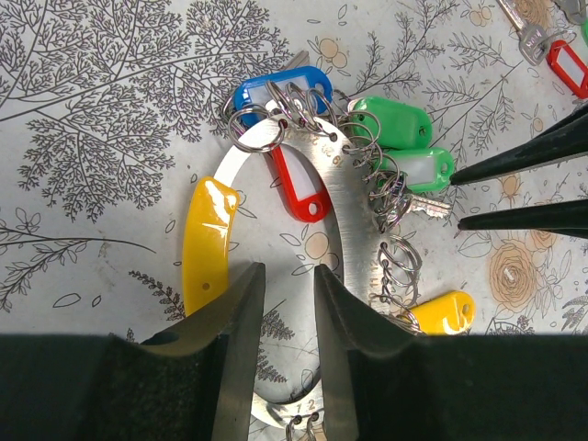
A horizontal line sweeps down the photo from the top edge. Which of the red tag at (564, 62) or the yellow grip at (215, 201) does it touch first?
The red tag

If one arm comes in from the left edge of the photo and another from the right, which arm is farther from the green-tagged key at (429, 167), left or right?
Left

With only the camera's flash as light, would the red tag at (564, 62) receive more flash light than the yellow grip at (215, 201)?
No

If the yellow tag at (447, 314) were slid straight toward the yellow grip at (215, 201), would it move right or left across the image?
Left

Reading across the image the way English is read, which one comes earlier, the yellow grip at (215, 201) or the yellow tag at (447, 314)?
The yellow grip

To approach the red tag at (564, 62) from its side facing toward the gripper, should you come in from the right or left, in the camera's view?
Left

